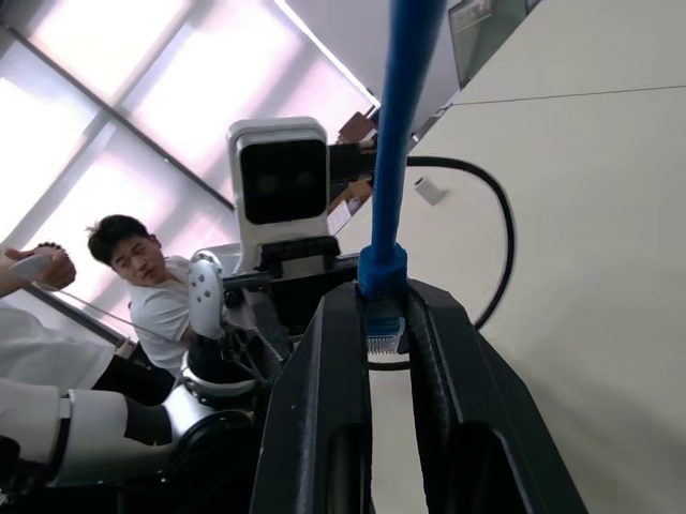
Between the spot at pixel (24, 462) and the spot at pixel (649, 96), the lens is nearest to the spot at pixel (24, 462).
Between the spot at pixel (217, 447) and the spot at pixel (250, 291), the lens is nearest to the spot at pixel (250, 291).
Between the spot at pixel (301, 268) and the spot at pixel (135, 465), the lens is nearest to the spot at pixel (301, 268).
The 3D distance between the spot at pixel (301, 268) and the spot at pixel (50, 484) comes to 25.0 cm.
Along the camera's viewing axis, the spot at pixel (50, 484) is 28.4 cm out.
